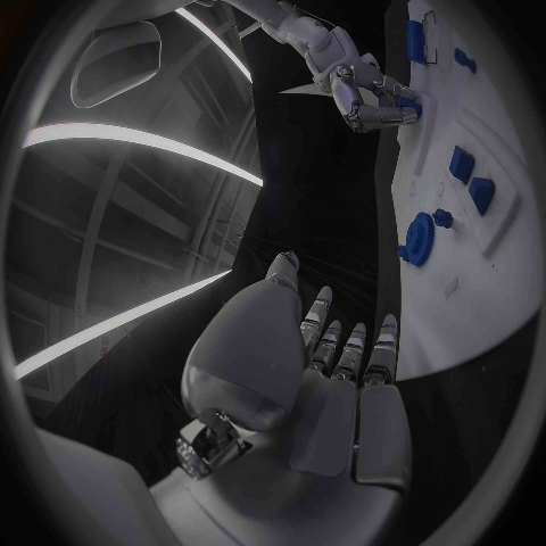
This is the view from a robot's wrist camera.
What's the range from the camera to the point at (x=307, y=225) (metres)? 1.37m.
Next, the distance between the point at (x=307, y=225) and the point at (x=406, y=334). Use metres. 1.29m.
Which is the more faraway one, the point at (x=337, y=257) or the point at (x=317, y=182)? The point at (x=317, y=182).
What's the distance between the point at (x=317, y=182) and the point at (x=337, y=257) (metres)? 0.67m.
